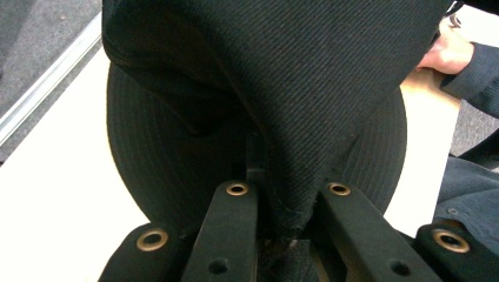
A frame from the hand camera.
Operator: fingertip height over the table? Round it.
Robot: About 27 cm
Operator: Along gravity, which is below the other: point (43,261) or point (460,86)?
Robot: Point (43,261)
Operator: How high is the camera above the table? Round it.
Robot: About 38 cm
